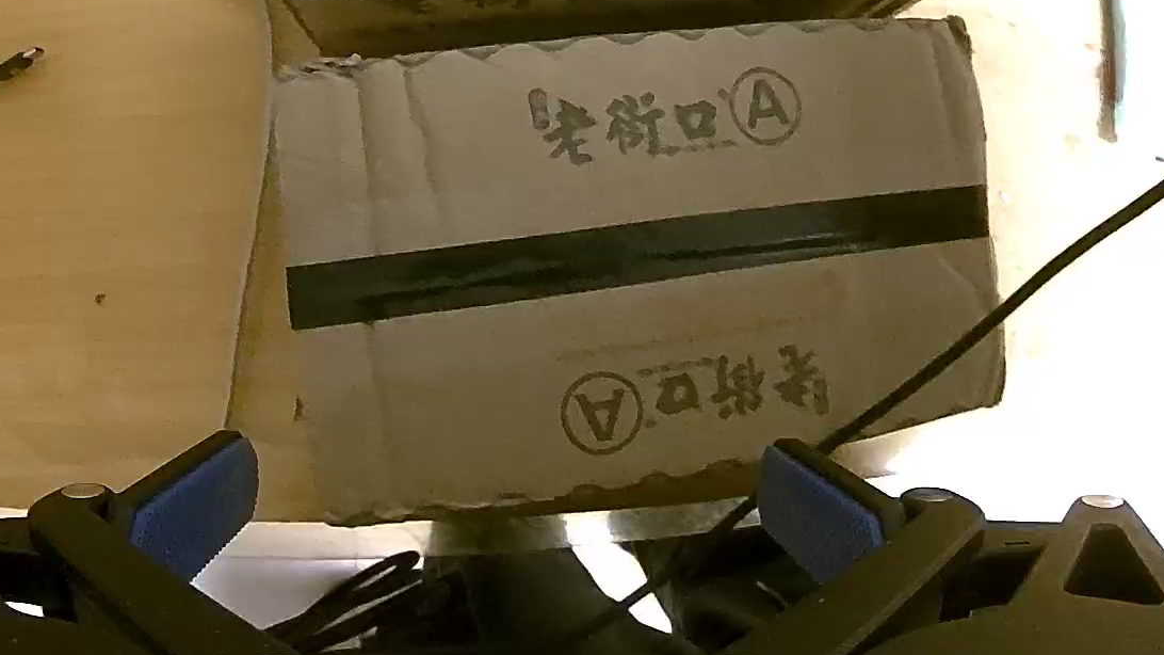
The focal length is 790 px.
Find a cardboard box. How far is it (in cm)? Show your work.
Pixel: (603, 259)
Opposite edges: (620, 36), (658, 474)
Size in the image = sqrt((658 - 620)^2 + (474 - 36)^2) = 440 px
True size ≈ 12.6 cm
Distance from the camera = focal length * true size / size in the image = 790 * 12.6 / 440 = 22.6 cm
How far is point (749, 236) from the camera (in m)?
0.222
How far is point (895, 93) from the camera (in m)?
0.225
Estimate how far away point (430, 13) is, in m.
0.250
